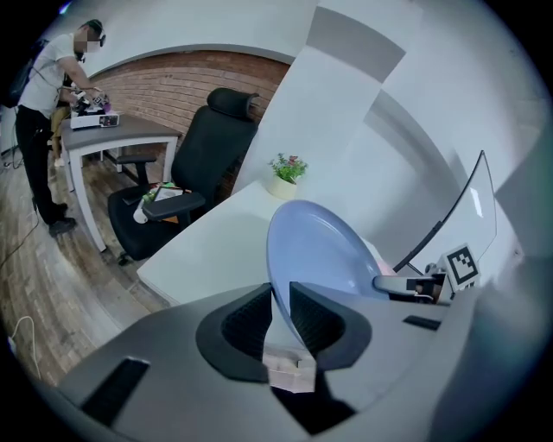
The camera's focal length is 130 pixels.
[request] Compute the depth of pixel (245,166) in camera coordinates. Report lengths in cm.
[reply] 63.7cm, roughly.
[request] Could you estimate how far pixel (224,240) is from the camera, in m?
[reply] Its depth is about 0.239m.
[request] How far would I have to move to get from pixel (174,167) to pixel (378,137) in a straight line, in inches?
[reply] Approximately 51.0in.
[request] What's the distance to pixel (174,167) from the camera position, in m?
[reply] Roughly 0.684m.
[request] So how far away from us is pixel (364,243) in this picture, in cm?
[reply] 22.5cm, roughly.
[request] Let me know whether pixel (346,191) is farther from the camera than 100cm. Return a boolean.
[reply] False
